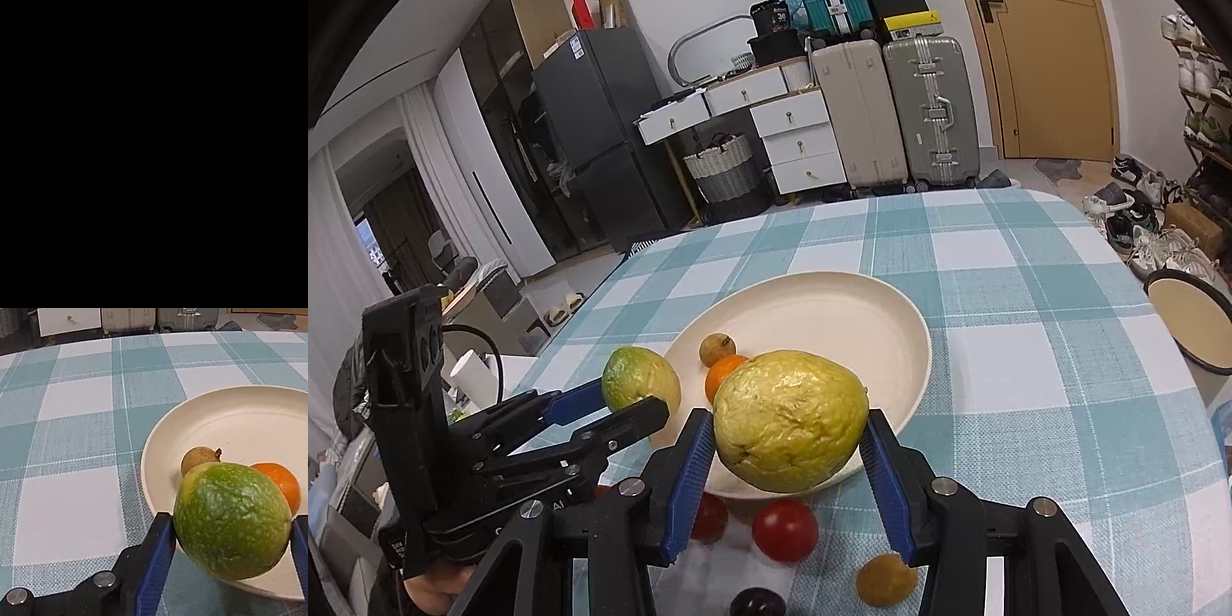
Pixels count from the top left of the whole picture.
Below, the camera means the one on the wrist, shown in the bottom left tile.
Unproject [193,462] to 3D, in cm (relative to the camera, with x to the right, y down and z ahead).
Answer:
(2.4, 0.1, 19.0)

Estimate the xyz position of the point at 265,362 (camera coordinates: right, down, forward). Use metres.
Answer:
(0.139, -0.130, 0.360)

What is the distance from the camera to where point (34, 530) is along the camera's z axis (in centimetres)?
19.2

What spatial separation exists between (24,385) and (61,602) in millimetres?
323

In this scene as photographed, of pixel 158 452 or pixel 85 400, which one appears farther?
pixel 85 400

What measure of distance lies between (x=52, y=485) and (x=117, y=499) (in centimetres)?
5.3

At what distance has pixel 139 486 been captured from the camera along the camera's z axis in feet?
0.713

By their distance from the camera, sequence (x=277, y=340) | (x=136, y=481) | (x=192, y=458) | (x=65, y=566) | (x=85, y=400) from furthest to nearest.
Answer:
(x=277, y=340) → (x=85, y=400) → (x=136, y=481) → (x=192, y=458) → (x=65, y=566)

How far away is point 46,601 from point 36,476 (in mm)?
163

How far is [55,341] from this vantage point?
165.6cm

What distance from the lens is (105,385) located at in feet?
1.074

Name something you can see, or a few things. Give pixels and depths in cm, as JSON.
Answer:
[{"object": "green mottled fruit", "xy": [230, 520], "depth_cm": 10.1}]

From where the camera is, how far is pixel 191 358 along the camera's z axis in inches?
14.53

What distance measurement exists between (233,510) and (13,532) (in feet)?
0.518

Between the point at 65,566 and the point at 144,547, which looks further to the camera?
the point at 65,566

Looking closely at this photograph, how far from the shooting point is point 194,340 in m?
0.418

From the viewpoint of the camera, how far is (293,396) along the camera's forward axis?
25.1 centimetres

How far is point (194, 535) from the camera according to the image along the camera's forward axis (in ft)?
0.352
